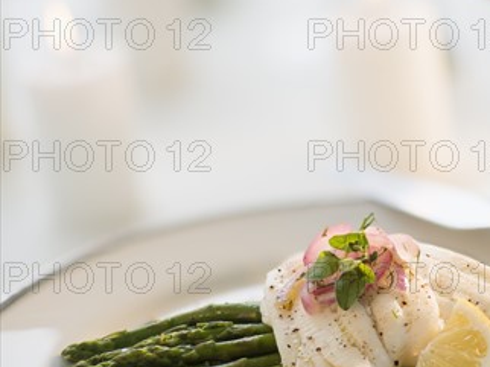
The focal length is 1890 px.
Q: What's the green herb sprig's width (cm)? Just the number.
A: 2.9
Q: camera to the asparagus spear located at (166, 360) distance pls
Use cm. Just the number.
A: 91.7
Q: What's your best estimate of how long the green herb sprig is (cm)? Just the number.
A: 4.4
